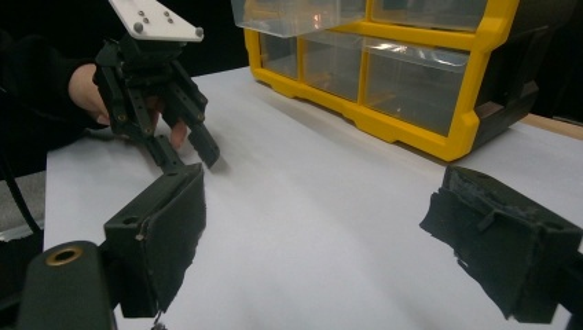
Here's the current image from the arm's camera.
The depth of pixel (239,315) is 173 mm.
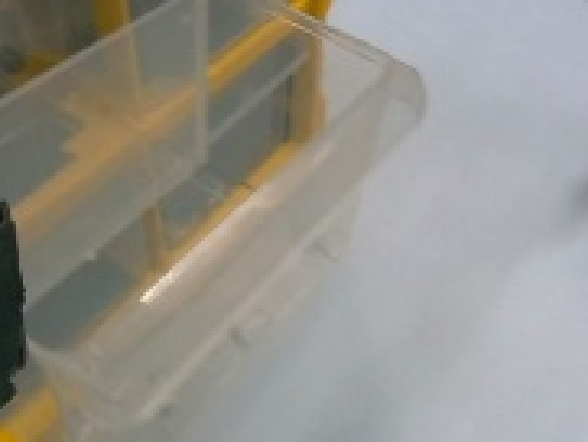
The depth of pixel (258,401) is 332 mm.
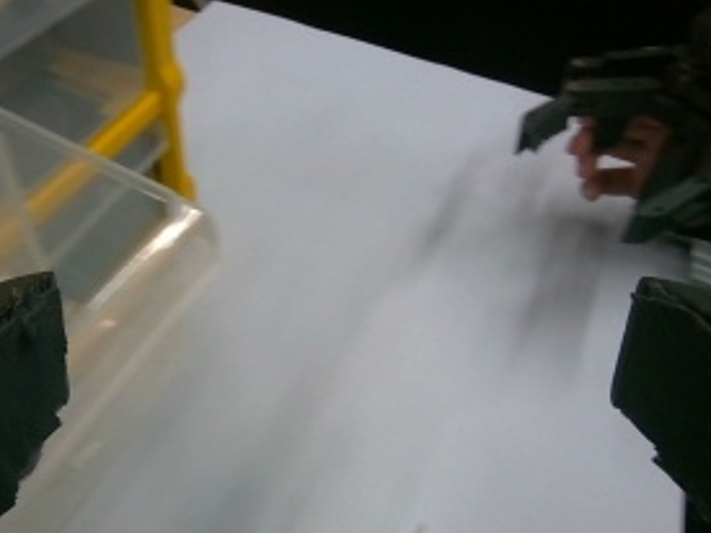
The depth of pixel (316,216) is 417 mm.
